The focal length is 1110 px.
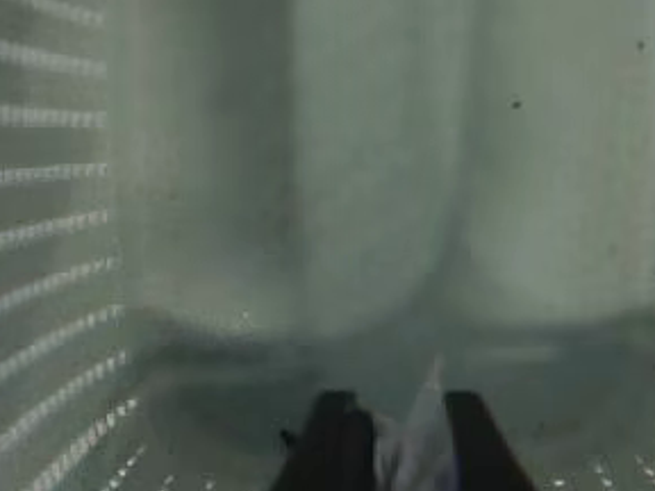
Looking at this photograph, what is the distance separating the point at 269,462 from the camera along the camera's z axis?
10.33 inches

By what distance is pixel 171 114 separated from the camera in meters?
0.26

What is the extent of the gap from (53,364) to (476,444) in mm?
131

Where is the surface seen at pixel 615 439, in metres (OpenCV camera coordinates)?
(0.066, 0.045, 0.257)

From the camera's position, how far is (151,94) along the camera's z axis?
25.6 cm

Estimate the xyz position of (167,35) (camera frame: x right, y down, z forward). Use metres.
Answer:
(-0.036, -0.048, 0.255)

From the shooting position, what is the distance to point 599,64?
256mm

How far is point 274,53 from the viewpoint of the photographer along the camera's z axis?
25.6cm

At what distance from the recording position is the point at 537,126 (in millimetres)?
257

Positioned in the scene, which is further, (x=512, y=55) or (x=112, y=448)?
(x=512, y=55)

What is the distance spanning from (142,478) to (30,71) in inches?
3.42

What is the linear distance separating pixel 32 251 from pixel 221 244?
5.6 centimetres

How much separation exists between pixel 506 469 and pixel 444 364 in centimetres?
16.2

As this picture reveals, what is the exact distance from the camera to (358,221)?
25.9 centimetres

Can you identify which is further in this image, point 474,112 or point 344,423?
point 474,112

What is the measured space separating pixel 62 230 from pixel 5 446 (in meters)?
0.05

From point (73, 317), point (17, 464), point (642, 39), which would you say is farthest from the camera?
point (642, 39)

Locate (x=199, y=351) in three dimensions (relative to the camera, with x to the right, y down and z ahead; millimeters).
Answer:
(-29, 24, 261)

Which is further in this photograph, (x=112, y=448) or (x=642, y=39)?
(x=642, y=39)

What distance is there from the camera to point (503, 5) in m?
0.26

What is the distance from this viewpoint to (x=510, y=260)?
10.24 inches

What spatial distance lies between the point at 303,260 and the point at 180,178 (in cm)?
3.4

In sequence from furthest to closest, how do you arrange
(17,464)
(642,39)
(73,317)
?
(642,39) > (73,317) > (17,464)
